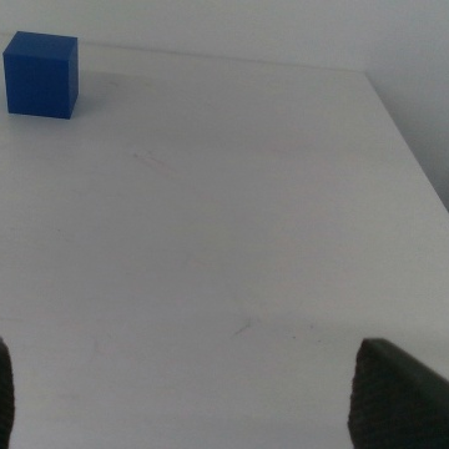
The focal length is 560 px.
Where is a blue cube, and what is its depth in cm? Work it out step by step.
Position in the image: (40, 55)
Endpoints: (36, 115), (44, 34)
Span in the image = sqrt((44 - 36)^2 + (115 - 34)^2) = 81 px
Physical span ≈ 6.5 cm
Depth = focal length * physical span / span in the image = 560 * 6.5 / 81 = 44.9 cm
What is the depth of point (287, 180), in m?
0.434
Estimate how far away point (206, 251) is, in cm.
35.8
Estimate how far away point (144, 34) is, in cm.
60.2
